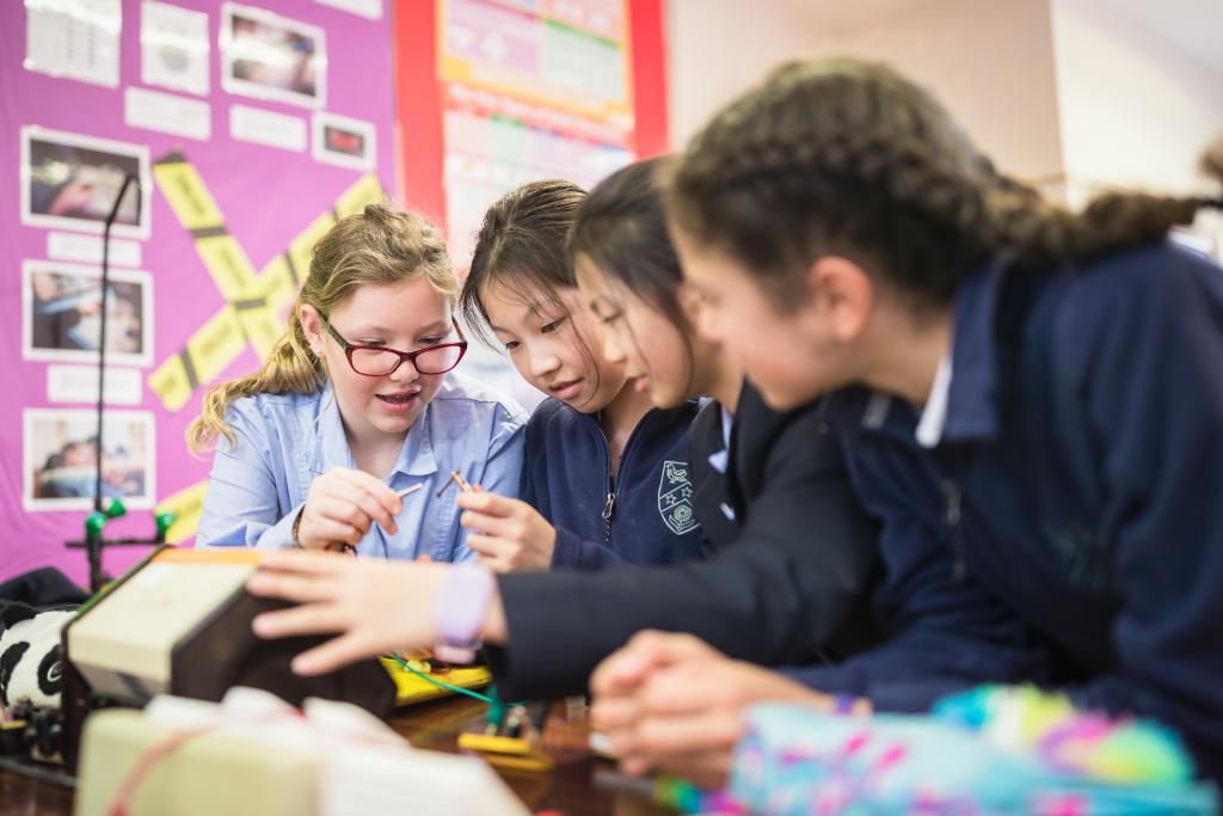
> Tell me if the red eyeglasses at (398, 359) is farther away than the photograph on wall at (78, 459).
no
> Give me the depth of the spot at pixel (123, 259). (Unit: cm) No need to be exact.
~199 cm
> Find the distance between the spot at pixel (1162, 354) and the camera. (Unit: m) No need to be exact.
~0.83 m
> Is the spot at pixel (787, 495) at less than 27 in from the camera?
no
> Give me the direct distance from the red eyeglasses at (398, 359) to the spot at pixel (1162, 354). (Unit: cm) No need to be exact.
~85 cm
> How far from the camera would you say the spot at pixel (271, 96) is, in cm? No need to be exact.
~217 cm
